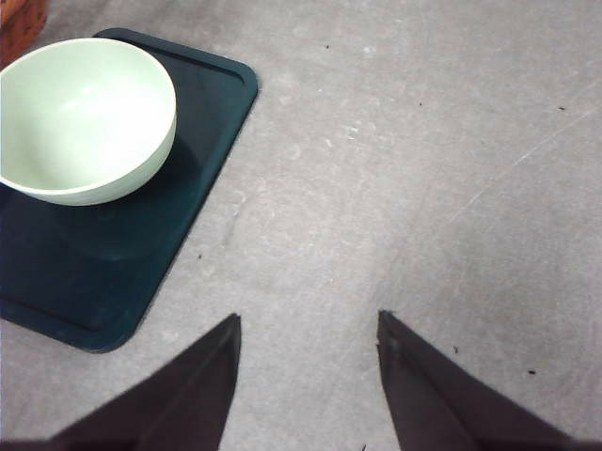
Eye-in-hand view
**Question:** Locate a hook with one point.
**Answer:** not in this picture

**Question:** depth from camera for the tray at (113, 253)
Round it.
**Answer:** around 12 inches

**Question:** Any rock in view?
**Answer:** no

